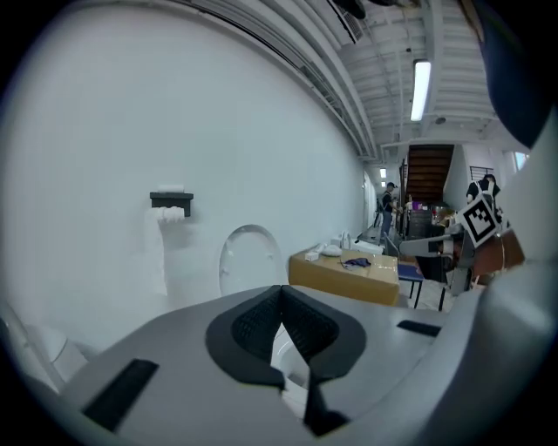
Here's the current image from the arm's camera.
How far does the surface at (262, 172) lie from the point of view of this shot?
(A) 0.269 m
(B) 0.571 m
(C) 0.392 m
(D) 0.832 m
(D) 0.832 m
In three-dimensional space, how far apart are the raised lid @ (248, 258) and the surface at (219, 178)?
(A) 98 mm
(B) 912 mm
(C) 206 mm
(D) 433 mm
(D) 433 mm
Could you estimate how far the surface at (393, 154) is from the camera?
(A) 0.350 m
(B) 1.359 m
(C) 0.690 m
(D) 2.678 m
(D) 2.678 m
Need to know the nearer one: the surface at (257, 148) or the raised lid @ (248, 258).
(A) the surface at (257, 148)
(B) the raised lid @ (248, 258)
(B) the raised lid @ (248, 258)
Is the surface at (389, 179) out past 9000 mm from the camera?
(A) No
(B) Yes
(A) No
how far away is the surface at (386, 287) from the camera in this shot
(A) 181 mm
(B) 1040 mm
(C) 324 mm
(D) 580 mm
(D) 580 mm
